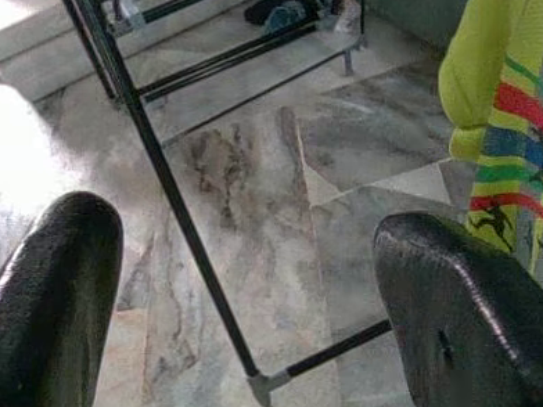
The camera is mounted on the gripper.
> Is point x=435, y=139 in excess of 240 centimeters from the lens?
nope
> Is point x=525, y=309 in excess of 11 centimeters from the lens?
nope
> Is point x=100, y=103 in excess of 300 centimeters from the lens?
nope
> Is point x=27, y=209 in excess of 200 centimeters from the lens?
nope
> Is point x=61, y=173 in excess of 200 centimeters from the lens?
nope
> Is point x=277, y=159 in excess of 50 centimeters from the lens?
yep
